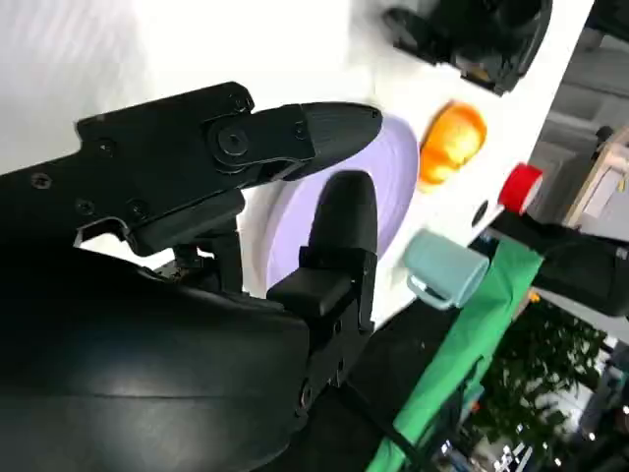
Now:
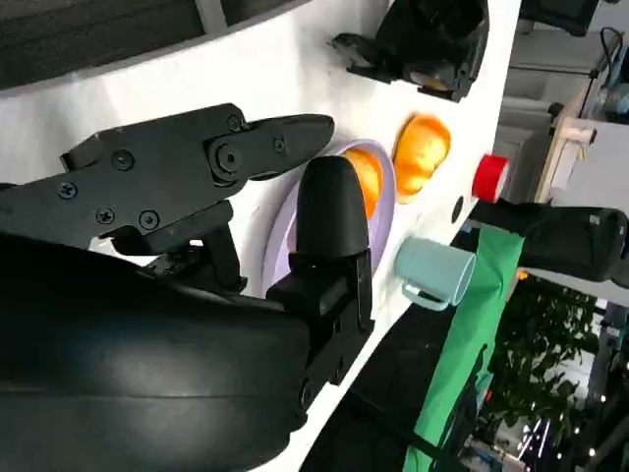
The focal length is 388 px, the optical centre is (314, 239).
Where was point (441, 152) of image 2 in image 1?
[474, 146]
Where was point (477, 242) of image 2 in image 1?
[494, 252]
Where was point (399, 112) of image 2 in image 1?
[437, 97]
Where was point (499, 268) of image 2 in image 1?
[511, 283]
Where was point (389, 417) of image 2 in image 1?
[371, 407]
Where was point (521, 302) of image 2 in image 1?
[527, 324]
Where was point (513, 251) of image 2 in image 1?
[529, 269]
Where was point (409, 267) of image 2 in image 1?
[418, 261]
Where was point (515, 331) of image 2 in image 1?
[515, 352]
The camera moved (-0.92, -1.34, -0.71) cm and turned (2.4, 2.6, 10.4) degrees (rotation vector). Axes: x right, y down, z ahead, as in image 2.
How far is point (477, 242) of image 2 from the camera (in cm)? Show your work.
In image 1: (494, 252)
Lens distortion: small
Without the rotation = (494, 252) rotated by (-2.4, -2.6, -10.4) degrees = (474, 237)
Shift in y = 237 - 242 = -5 px, too small to triangulate
Depth ≈ 119.0 cm
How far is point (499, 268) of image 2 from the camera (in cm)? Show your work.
In image 1: (511, 283)
Lens distortion: small
Without the rotation = (511, 283) rotated by (-2.4, -2.6, -10.4) degrees = (496, 264)
Shift in y = 264 - 268 = -4 px, too small to triangulate
Depth ≈ 111.9 cm
